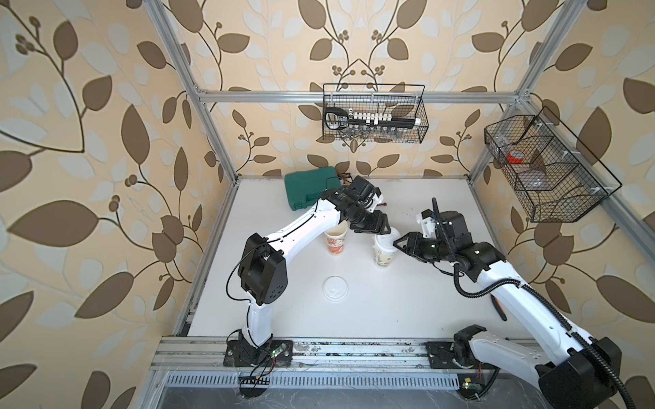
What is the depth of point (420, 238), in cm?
69.6
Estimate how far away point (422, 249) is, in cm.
68.4
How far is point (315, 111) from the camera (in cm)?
99.0
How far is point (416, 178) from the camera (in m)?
1.268
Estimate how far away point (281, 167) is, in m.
1.227
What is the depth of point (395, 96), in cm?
92.3
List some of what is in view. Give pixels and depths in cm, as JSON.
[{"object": "clear plastic lid", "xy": [335, 288], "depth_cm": 87.7}, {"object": "red object in basket", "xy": [516, 157], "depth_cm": 82.7}, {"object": "black handled scissors", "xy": [335, 118], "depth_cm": 86.2}]
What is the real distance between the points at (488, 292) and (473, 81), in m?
0.773
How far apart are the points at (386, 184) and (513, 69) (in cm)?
63.7
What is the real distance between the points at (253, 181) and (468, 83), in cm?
100.4
